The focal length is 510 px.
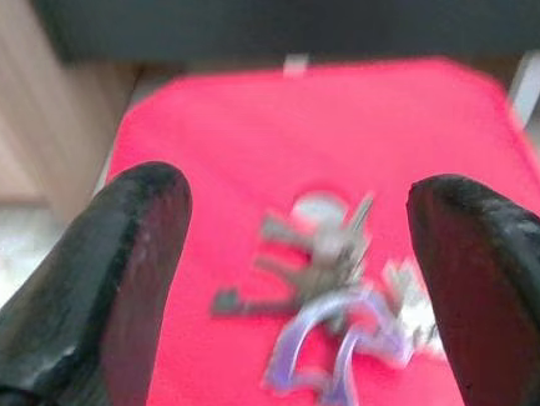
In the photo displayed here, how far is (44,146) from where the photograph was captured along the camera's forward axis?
2.333 feet

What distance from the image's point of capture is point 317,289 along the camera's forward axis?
238 mm

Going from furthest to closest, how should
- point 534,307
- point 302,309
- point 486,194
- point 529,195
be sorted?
point 529,195 → point 302,309 → point 486,194 → point 534,307

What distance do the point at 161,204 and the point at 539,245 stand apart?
0.055 meters

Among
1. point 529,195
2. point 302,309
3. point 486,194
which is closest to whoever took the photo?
point 486,194

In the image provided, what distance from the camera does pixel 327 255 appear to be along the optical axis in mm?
251

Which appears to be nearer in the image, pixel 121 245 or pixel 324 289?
pixel 121 245

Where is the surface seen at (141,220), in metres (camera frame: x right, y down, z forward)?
(-0.018, 0.003, 0.072)

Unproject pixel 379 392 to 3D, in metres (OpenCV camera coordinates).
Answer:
(0.044, 0.076, 0.201)

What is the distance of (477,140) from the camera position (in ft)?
0.998

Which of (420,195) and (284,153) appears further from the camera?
(284,153)

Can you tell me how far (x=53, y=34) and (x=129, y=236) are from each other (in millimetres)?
735

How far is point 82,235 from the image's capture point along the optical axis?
0.067 m

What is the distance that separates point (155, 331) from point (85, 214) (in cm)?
2.1

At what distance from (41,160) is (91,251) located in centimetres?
71.0

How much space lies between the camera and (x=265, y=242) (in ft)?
0.852

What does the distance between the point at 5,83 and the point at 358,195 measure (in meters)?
0.535

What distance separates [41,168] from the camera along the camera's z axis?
27.85 inches

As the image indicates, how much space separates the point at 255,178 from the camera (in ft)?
0.964

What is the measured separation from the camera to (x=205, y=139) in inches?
12.54

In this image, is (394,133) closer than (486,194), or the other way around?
(486,194)

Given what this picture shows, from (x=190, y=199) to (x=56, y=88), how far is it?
2.346 ft

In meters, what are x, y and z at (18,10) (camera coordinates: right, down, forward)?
(-0.321, -0.245, 0.645)
